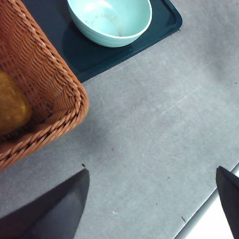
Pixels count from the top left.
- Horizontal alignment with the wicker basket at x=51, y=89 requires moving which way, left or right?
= left
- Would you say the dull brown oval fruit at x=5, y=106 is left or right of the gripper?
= left
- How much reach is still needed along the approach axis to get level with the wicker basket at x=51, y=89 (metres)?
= 0.166
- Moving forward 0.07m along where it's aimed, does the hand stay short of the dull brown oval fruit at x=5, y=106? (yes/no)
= yes
